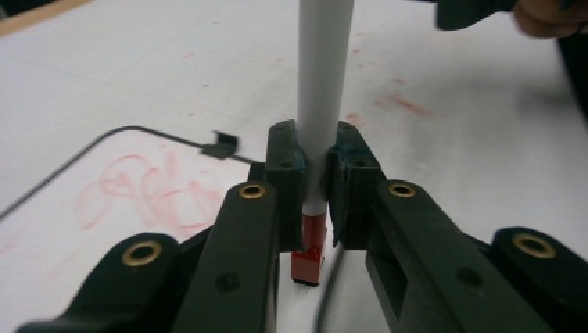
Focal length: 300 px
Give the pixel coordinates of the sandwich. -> not visible
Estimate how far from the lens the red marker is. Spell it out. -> eight centimetres
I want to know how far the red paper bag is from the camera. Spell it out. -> not in frame
